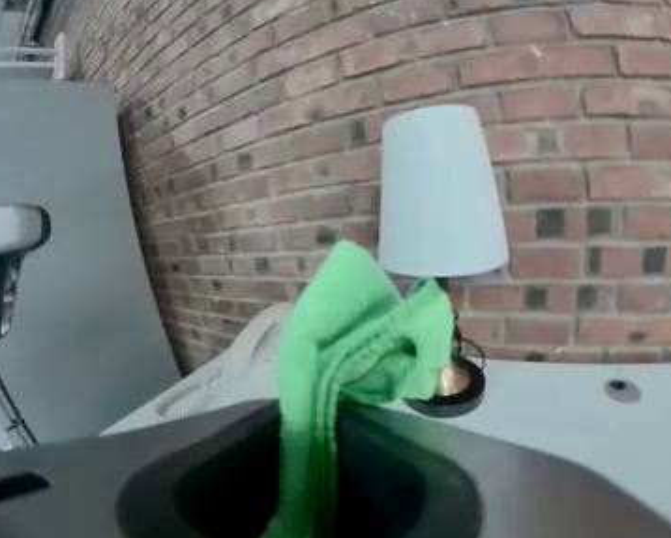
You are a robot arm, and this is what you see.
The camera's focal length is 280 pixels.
nearest pick (the surface at (x=418, y=259), the surface at (x=488, y=77)) = the surface at (x=418, y=259)
true distance the surface at (x=492, y=283) to the surface at (x=227, y=293) = 61.3 centimeters
the surface at (x=518, y=302) camera range = 42.2 centimeters
the surface at (x=521, y=297) depth = 41.6 centimeters
the surface at (x=102, y=358) distance to camera = 62.6 centimeters
